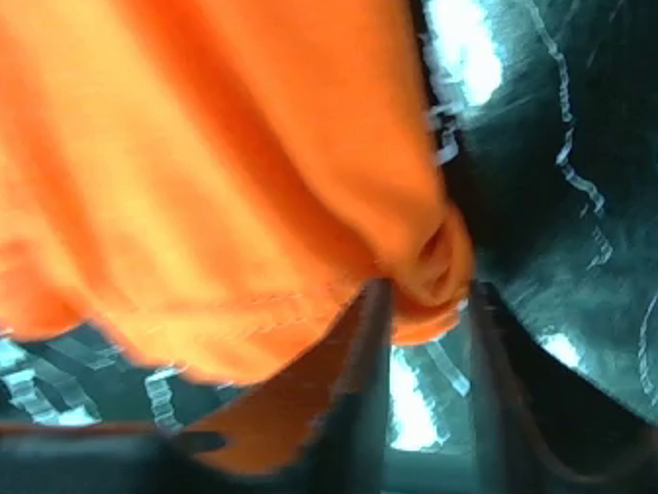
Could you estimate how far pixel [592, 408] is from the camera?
About 0.084 m.
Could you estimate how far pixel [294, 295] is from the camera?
About 0.161 m.
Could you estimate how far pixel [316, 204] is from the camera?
About 0.148 m.
